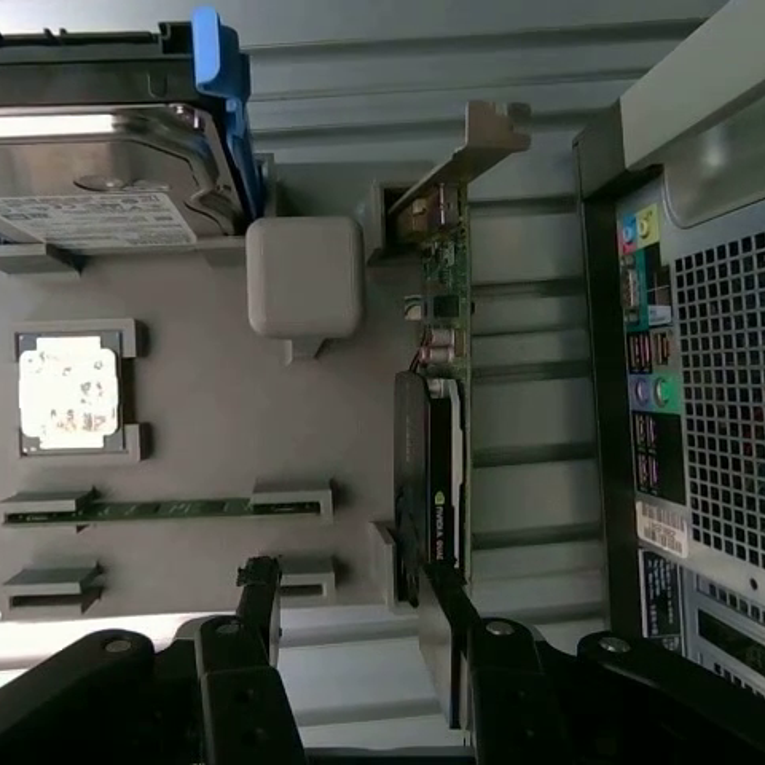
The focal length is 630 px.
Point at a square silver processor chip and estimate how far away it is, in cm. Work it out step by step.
Position in the image: (67, 375)
Edge pixels: (67, 336), (71, 449)
Apparent span = sqrt((71 - 67)**2 + (449 - 336)**2) = 113 px
True span ~ 5.1 cm
Distance from the camera = focal length * true span / apparent span = 630 * 5.1 / 113 = 28.4 cm
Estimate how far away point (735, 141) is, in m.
0.205
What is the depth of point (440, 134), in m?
0.301
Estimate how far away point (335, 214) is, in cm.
29.5
